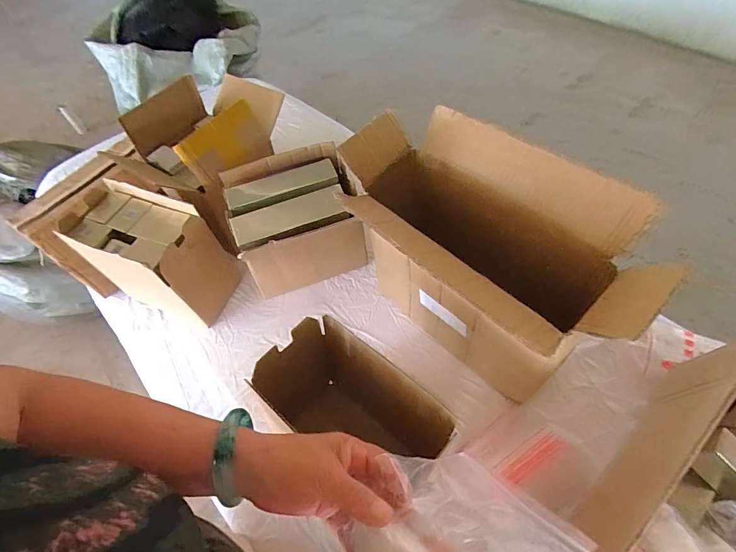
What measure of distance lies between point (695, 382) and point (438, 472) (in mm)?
417

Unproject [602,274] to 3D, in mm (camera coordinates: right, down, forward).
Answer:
(299, -2, 496)

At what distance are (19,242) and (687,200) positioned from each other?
2.654m

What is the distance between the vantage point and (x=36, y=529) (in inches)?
6.74

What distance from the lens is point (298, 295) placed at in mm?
807

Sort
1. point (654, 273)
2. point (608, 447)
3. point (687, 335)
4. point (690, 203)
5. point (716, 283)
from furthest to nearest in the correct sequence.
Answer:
point (690, 203), point (716, 283), point (687, 335), point (608, 447), point (654, 273)

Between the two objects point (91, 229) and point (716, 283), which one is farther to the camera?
point (716, 283)

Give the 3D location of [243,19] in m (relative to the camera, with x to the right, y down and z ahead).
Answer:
(-0.531, -1.093, 1.651)

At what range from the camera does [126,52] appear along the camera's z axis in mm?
1476

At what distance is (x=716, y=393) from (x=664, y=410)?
87mm

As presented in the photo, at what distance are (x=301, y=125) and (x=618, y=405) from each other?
41.01 inches

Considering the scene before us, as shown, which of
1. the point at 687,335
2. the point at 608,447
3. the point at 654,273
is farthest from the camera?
the point at 687,335

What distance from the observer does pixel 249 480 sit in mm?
295

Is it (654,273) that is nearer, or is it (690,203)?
(654,273)

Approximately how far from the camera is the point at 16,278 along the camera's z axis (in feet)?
3.905

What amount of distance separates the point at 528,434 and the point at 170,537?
0.537 meters

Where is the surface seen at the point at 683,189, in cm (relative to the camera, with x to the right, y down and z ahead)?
(152.6, -42.1, 188.1)

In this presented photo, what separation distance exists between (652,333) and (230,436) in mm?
710

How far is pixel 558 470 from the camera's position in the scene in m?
0.552

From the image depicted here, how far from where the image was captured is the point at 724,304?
154.4 centimetres

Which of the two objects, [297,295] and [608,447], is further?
[297,295]

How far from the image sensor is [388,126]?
57.7 centimetres

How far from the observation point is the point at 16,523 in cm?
16.7
